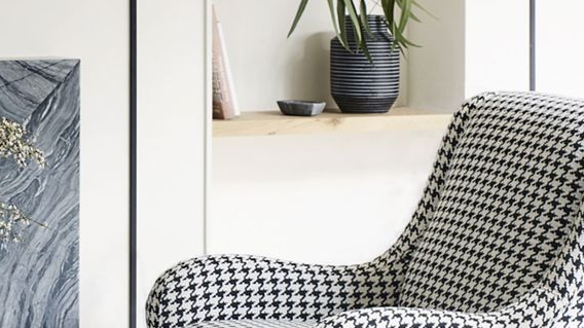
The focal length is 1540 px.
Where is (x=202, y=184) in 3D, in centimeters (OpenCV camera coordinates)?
(-23, 5, 396)

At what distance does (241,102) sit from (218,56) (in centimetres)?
29

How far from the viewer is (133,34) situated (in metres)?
3.84

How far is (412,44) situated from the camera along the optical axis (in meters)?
4.23

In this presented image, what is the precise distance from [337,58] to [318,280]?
105cm

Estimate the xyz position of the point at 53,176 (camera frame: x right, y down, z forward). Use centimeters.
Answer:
(-57, 3, 369)

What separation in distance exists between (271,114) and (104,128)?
1.96 feet

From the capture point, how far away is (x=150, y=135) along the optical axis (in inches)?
153

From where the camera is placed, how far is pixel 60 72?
367cm

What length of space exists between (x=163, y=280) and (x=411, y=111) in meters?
1.37

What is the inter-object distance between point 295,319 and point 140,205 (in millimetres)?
733

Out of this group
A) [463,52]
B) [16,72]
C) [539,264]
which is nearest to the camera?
[539,264]

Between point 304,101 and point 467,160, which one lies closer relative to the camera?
point 467,160

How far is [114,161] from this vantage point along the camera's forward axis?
12.6 feet

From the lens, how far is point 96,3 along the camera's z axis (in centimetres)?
379

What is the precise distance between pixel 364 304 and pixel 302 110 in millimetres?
944

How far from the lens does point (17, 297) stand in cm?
367

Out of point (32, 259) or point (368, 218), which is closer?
point (32, 259)

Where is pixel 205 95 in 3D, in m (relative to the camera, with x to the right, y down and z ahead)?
(-0.22, -0.18, 3.94)

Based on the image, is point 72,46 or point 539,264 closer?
point 539,264

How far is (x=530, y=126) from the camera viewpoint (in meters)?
3.11

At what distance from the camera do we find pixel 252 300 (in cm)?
328

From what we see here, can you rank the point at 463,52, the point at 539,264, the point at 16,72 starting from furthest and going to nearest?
the point at 463,52, the point at 16,72, the point at 539,264
